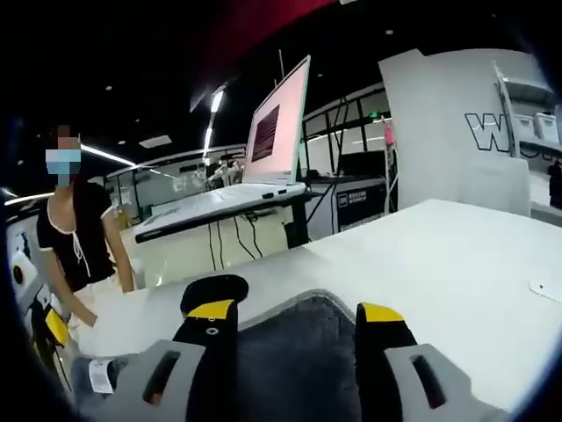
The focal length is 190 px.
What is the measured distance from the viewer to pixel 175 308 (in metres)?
0.203

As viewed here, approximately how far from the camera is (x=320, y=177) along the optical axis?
2.562 meters

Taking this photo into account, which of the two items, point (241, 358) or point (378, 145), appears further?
point (378, 145)

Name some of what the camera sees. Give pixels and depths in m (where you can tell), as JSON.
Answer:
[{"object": "white label", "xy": [101, 374]}, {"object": "towel", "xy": [294, 360], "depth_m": 0.127}]

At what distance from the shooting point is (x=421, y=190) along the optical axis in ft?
6.068

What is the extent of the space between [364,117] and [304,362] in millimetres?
3886

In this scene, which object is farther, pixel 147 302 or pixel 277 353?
pixel 147 302

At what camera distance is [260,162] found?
1.373 ft

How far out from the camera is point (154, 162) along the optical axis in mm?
4590

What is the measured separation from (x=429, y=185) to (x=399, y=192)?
0.452 meters

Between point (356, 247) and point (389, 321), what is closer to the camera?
point (389, 321)

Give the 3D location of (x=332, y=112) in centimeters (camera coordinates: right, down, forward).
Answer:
(97.2, -248.8, 376.9)

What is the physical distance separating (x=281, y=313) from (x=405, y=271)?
0.192 meters

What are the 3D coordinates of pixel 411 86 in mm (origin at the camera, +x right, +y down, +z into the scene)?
(1532, -1685, 1522)

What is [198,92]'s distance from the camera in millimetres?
428

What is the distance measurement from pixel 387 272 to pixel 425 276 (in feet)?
0.200

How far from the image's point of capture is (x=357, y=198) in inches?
80.81

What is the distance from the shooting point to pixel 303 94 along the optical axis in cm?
26.0
